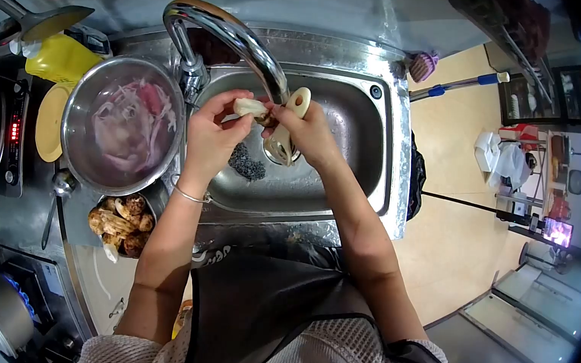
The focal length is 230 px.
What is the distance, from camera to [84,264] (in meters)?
0.47

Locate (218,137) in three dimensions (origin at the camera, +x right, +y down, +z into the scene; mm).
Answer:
(-85, -54, 267)

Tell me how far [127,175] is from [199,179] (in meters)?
0.23

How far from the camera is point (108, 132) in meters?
0.36

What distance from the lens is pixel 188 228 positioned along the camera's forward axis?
28.0 centimetres

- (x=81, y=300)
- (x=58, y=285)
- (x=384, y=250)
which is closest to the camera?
(x=384, y=250)

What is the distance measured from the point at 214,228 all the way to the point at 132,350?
1.134ft

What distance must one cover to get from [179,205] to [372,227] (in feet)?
0.85

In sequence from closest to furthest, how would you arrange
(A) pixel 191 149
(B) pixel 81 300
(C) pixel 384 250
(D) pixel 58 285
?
(A) pixel 191 149 < (C) pixel 384 250 < (D) pixel 58 285 < (B) pixel 81 300

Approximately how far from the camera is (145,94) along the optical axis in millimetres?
371

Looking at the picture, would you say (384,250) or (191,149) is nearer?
(191,149)

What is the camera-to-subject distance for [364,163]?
2.237 ft

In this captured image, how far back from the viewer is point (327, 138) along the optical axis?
11.98 inches

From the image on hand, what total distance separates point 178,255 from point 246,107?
21.6cm

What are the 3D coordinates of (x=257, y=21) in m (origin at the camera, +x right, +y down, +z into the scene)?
(-0.059, -0.355, 0.425)

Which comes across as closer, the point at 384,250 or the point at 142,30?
the point at 384,250

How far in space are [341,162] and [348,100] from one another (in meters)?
0.39

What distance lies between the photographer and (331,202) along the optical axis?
1.109 feet

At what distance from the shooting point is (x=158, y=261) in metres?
0.26

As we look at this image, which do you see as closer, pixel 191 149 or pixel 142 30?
pixel 191 149

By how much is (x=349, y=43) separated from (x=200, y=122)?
44.6 cm

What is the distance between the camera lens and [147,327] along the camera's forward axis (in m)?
0.18

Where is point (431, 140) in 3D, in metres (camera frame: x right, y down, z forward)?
(1.083, -0.310, 1.520)
